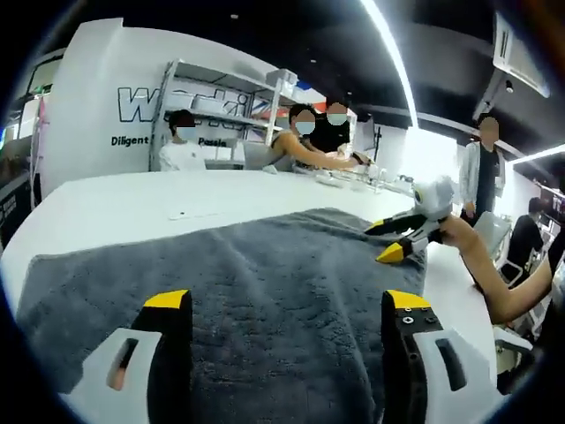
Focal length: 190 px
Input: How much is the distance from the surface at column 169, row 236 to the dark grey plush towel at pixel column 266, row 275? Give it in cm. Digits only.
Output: 17
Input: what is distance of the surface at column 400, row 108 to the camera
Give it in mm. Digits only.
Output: 3847
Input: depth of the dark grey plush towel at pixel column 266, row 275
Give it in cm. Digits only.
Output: 21
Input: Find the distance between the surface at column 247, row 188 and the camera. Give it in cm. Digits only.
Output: 65
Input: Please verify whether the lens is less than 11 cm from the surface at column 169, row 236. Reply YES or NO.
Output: NO
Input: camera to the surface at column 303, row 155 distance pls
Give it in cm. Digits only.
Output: 131
